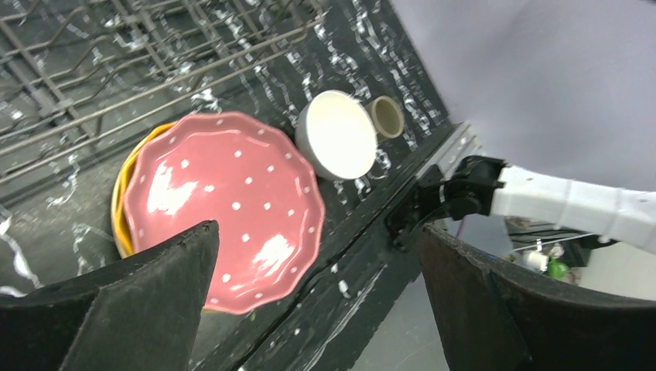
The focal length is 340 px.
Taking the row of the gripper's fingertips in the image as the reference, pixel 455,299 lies below it.
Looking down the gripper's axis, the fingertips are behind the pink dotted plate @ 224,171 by 14.8 centimetres.
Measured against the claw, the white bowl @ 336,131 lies right.
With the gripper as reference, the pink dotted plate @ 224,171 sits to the left.
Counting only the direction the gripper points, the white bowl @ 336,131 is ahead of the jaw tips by 24.7 centimetres.
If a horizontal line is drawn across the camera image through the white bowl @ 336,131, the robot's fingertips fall below it.
